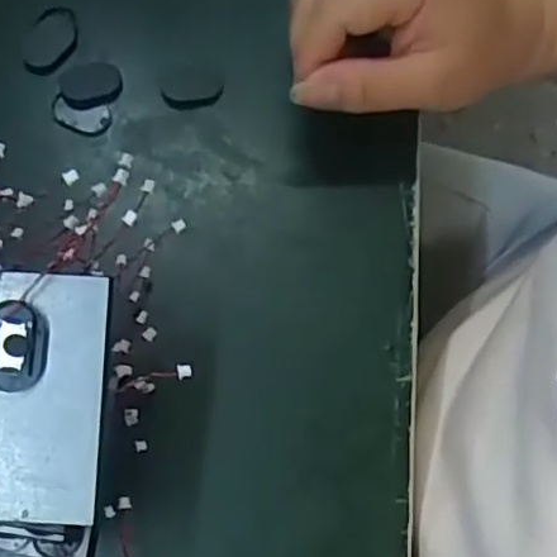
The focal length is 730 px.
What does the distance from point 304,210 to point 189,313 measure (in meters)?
0.071

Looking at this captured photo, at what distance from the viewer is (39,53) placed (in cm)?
35.2

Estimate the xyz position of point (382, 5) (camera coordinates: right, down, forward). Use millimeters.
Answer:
(39, -104, 301)

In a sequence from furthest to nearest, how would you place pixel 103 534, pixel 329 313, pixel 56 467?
pixel 329 313
pixel 103 534
pixel 56 467

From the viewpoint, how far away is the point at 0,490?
0.218m

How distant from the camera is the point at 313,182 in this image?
0.343m

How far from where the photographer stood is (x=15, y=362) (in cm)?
22.1

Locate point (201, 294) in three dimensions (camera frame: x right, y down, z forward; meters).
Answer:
(-0.035, 0.007, 0.326)

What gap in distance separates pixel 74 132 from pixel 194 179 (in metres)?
0.062

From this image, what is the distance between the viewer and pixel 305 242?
13.20 inches

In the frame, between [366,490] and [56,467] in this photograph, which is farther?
[366,490]

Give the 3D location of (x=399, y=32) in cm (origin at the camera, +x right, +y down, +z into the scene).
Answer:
(4.7, -9.7, 30.9)

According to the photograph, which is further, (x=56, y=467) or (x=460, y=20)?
(x=460, y=20)

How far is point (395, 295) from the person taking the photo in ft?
1.076

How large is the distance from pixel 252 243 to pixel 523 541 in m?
0.166

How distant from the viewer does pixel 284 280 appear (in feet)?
1.088

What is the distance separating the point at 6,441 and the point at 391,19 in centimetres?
21.7

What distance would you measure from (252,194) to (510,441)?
0.152 meters

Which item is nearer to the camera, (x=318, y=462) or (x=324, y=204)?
(x=318, y=462)

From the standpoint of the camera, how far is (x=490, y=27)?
1.024 feet

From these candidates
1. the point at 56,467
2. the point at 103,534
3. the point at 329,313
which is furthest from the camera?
the point at 329,313

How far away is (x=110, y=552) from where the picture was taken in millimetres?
282

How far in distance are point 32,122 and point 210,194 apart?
93mm
